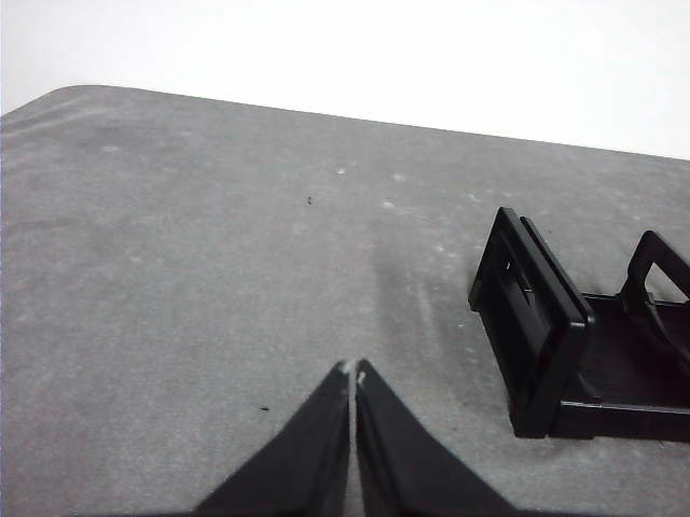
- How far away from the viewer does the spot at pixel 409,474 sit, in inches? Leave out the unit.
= 2.9
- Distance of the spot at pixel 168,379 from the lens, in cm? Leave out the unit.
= 26.8
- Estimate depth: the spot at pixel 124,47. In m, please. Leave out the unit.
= 0.664
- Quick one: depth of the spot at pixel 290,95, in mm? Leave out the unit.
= 694
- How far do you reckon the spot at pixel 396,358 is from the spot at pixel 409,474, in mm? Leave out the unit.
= 231
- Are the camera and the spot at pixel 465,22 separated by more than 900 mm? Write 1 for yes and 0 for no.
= 0
